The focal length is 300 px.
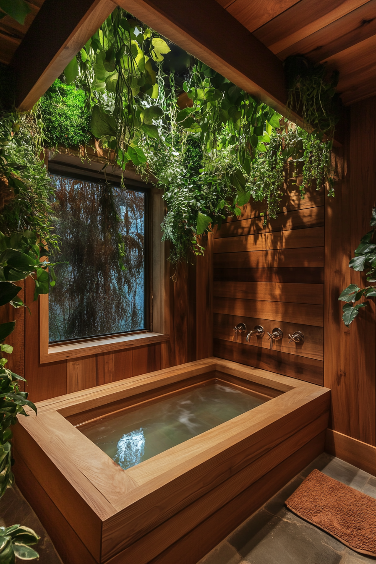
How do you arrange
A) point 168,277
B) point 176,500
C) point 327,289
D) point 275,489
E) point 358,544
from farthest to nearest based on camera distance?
point 168,277 → point 327,289 → point 275,489 → point 358,544 → point 176,500

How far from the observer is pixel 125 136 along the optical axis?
1.41 meters

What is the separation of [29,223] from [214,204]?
1393 mm

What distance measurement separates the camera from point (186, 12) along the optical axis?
101 centimetres

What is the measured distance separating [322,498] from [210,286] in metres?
1.76

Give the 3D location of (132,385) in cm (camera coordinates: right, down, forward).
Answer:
(-38, 71, 208)

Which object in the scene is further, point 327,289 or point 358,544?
point 327,289

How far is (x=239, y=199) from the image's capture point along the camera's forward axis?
208 centimetres

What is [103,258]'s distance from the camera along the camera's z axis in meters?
2.37

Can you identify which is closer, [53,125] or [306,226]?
[53,125]

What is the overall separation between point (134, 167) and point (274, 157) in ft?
3.50

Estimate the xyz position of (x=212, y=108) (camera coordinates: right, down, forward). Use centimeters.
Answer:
(13, -89, 154)

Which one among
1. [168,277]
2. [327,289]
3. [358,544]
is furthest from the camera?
[168,277]

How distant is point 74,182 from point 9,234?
936 mm

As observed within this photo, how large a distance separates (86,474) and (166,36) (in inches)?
64.7

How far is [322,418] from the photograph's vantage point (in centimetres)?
204

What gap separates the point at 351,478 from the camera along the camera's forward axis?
71.9 inches

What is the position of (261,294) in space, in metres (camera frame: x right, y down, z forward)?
(0.61, 0.11, 2.51)

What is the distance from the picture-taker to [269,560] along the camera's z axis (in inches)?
50.9

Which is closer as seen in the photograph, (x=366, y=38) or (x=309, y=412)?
(x=366, y=38)

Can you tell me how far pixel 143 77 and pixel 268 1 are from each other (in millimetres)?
582

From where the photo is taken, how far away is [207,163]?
2.12 meters

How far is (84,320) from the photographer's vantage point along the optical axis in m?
2.29
